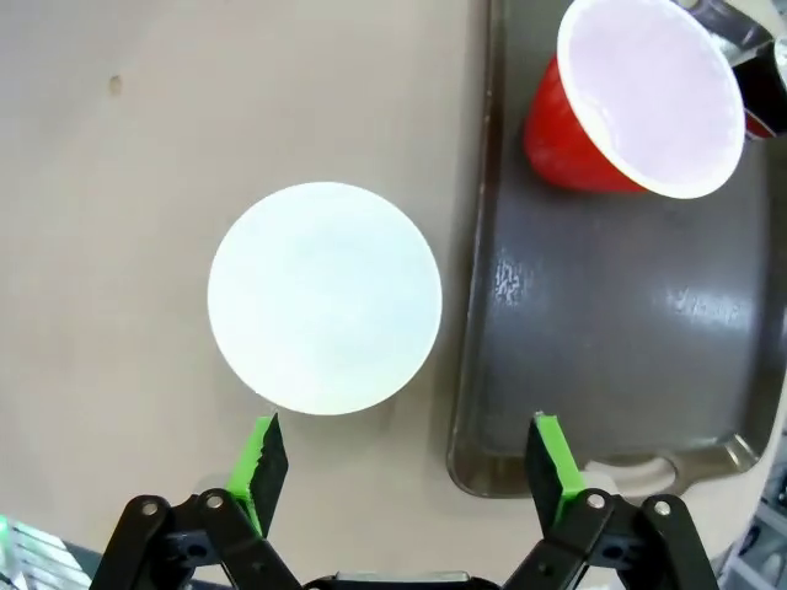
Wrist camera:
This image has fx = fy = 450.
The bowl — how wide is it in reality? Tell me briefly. The estimated width of the bowl is 115 millimetres.
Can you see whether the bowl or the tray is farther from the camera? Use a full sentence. Comparing how far the bowl and the tray are from the camera, the farther is the tray.
